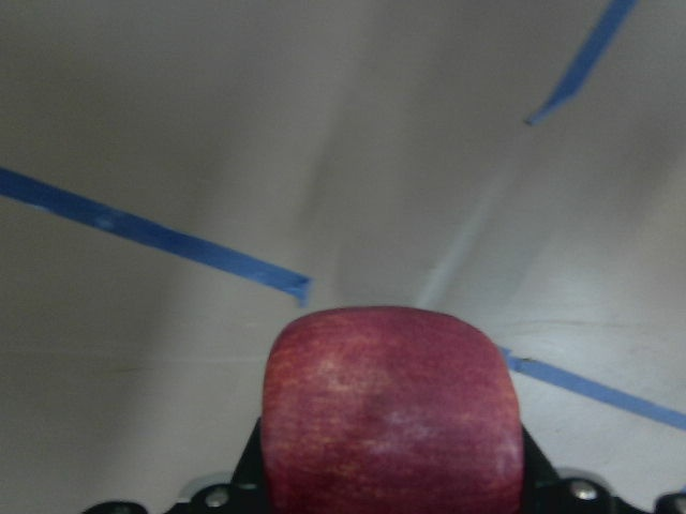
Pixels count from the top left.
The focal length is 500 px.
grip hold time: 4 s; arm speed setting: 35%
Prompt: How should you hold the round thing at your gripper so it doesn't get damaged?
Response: Gently but firmly, without squeezing hard.

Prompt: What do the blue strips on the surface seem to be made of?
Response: They seem to be made of adhesive tape.

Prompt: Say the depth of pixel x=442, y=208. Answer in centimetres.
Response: Measured from the camera, pixel x=442, y=208 is 18.7 centimetres away.

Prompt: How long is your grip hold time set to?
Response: My grip hold time is set to 4 s.

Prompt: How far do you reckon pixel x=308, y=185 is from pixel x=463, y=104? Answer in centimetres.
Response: The distance separating pixel x=308, y=185 and pixel x=463, y=104 is roughly 6.2 centimetres.

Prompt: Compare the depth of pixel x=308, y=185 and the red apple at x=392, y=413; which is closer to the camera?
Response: In the depth comparison of pixel x=308, y=185 and the red apple at x=392, y=413, the closer one is the red apple at x=392, y=413.

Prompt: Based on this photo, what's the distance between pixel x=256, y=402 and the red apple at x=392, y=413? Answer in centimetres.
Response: The distance from pixel x=256, y=402 to the red apple at x=392, y=413 is 9.6 centimetres.

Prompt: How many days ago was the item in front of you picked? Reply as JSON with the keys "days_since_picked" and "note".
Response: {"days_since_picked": null, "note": "I can't tell this from the photo."}

